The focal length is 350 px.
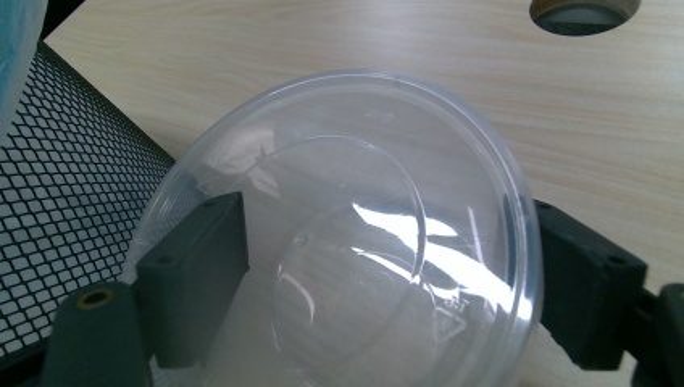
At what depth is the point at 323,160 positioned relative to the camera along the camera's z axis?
126mm

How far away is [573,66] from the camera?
0.174m

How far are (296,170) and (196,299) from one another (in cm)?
6.6

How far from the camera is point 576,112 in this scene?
16.2 cm

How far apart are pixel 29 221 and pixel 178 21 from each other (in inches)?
11.63

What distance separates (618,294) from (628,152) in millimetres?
112

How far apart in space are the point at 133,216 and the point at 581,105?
19.7 centimetres

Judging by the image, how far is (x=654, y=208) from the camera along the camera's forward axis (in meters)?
0.134

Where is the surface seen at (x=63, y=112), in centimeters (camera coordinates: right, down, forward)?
(-9.8, -2.9, 12.2)

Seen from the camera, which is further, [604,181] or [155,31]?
[155,31]

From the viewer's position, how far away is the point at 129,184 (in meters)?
0.134

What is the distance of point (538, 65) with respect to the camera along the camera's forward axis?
0.595ft

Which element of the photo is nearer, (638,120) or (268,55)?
(638,120)

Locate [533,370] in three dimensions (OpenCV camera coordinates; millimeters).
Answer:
(67, 61, 121)

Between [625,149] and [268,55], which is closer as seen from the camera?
[625,149]

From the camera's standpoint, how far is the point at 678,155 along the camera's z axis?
0.459 feet

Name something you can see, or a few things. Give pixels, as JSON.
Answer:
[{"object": "clear plastic bowl", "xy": [347, 226]}]

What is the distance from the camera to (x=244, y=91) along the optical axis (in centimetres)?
24.8
